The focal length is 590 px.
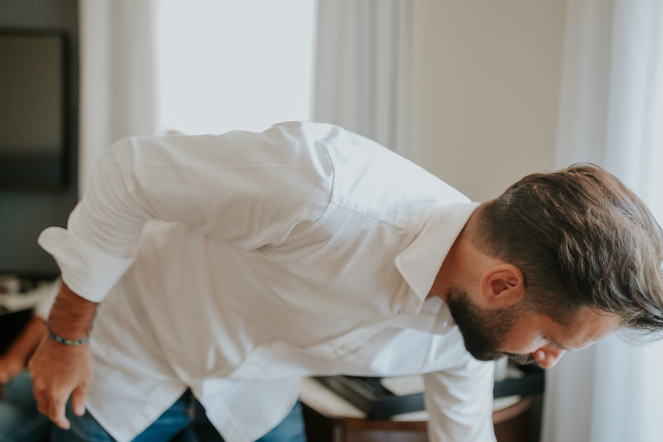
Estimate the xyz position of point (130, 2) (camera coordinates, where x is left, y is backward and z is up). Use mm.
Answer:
(807, -2350, 875)

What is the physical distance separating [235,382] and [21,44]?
6.38ft

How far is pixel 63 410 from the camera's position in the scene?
3.33 ft

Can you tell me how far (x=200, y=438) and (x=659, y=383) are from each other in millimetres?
992

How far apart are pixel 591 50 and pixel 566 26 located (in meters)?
0.11

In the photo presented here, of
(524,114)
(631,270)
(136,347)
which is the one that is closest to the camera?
(631,270)

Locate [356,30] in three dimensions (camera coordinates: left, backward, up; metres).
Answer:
(-0.09, -2.12, 0.68)

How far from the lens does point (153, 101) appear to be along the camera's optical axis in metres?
2.33

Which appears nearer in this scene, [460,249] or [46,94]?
[460,249]

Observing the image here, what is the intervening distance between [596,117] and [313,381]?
100cm

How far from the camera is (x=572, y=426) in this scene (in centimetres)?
152

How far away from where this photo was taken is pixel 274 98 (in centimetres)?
222

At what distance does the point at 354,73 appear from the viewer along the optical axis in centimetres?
211

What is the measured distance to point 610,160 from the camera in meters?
1.38

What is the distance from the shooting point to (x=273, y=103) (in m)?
2.23

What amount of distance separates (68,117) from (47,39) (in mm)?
322

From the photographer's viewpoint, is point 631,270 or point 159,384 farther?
point 159,384

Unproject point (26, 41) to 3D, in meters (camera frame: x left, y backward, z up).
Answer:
(1.27, -2.42, 0.74)

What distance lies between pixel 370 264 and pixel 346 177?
0.16m

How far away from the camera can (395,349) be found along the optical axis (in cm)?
112

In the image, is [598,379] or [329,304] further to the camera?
[598,379]

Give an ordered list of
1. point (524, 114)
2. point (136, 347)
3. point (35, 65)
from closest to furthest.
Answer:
point (136, 347), point (524, 114), point (35, 65)

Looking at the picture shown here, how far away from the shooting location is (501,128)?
1.82 metres
